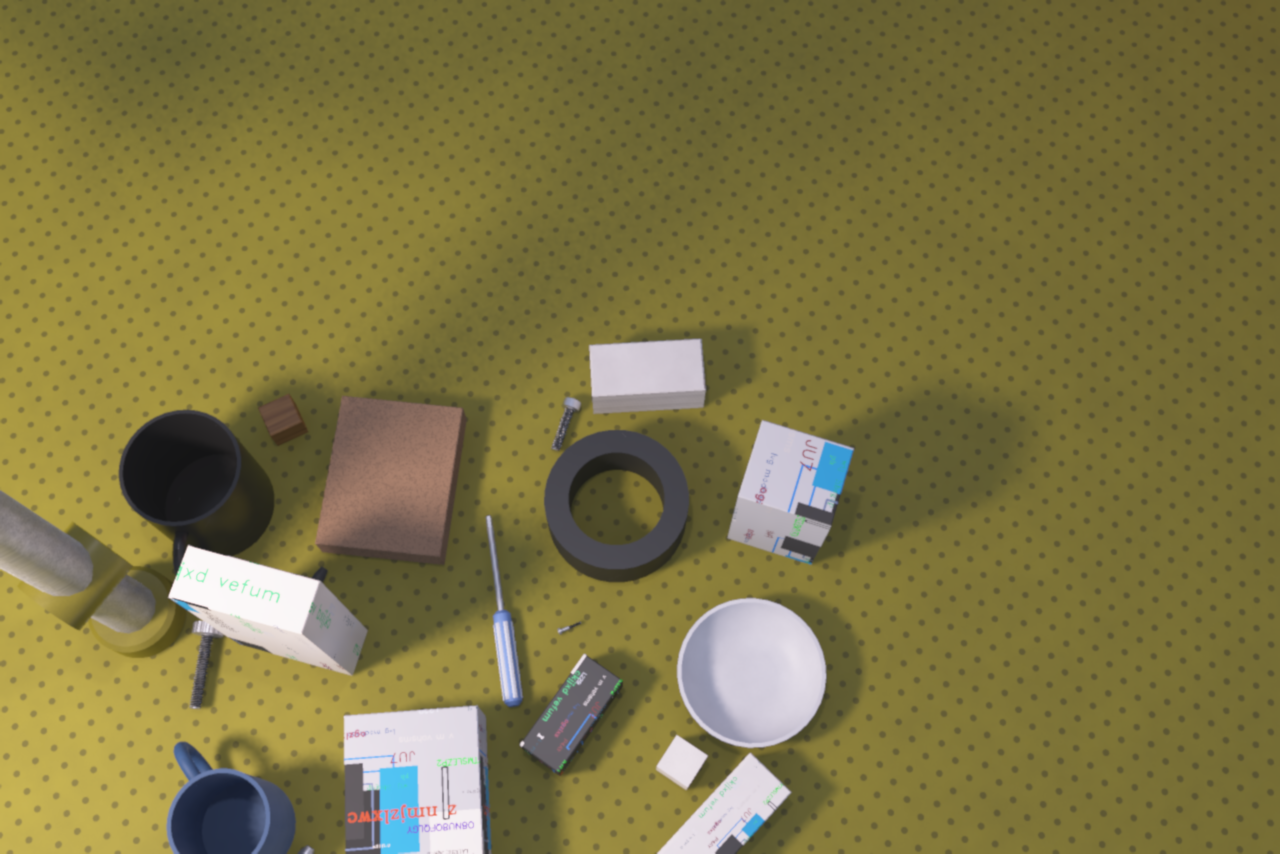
Estimate how far from the lens the box located at (269, 609) is. Give it in centimetres. Tell me briefly. It's 94.9 centimeters away.
How far from the camera would you say the block located at (681, 762) is (centimetres)? Tell me briefly. Somewhere near 106.9 centimeters.
What's the distance to the bolt located at (202, 660) from the camera position (centimetres)? Tell me briefly. The depth is 110.4 centimeters.
